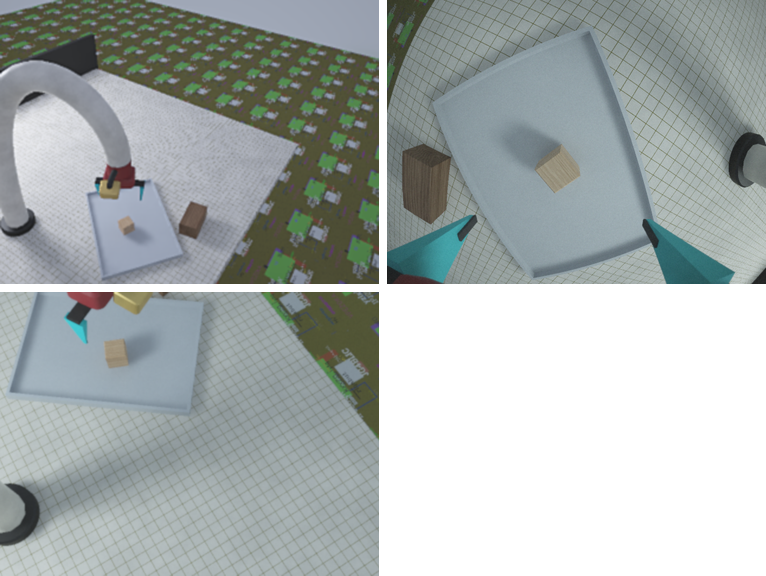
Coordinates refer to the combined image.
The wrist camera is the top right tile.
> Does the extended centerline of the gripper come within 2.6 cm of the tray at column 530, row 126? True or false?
False
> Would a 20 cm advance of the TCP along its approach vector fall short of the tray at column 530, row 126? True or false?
False
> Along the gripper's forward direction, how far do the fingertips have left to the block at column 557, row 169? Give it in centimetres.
Approx. 9.5 cm
